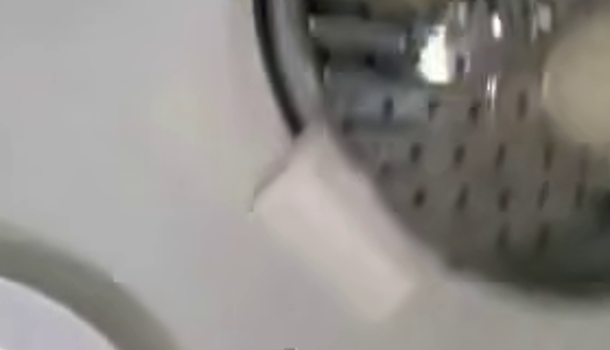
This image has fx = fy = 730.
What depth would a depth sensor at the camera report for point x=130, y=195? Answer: Roughly 0.478 metres.
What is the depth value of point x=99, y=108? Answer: Roughly 0.472 metres.
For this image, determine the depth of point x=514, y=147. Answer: Roughly 0.379 metres.
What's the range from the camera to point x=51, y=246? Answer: Roughly 0.470 metres.
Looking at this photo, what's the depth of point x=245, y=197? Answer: Roughly 0.495 metres.
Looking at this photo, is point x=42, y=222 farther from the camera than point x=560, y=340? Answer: Nope.
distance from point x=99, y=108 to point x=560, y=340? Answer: Roughly 0.378 metres.
